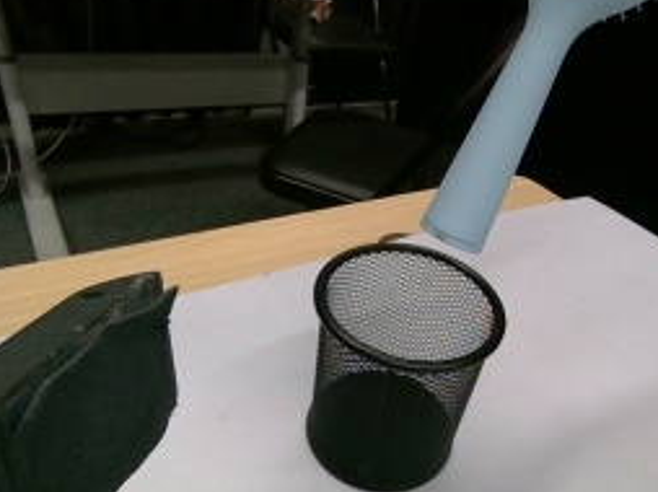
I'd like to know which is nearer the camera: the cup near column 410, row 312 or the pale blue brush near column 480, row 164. The pale blue brush is nearer.
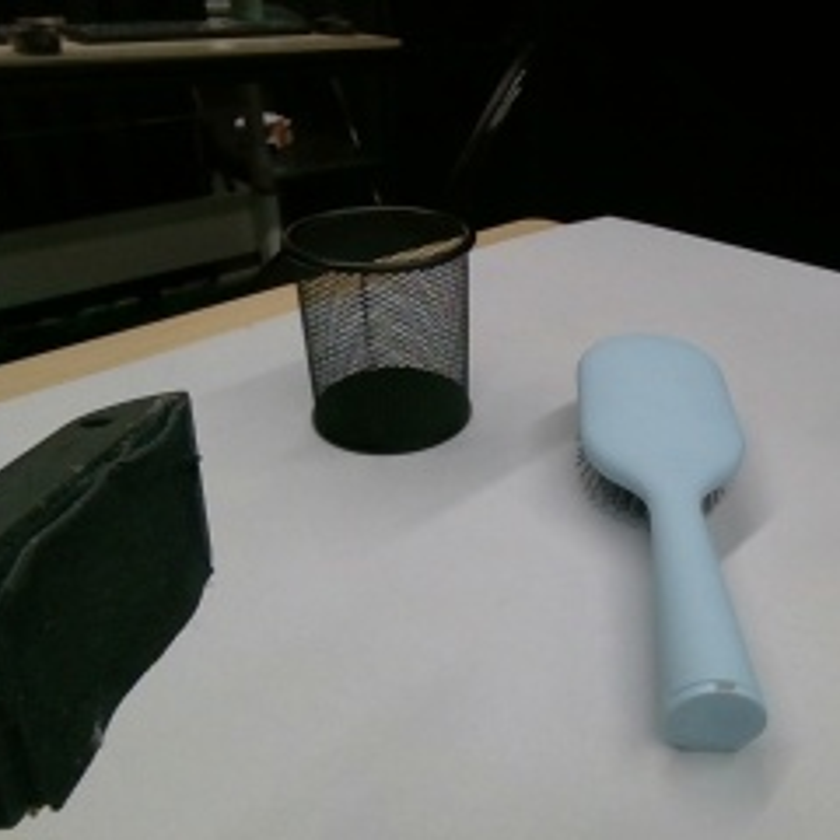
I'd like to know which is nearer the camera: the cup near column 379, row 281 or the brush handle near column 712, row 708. The brush handle is nearer.
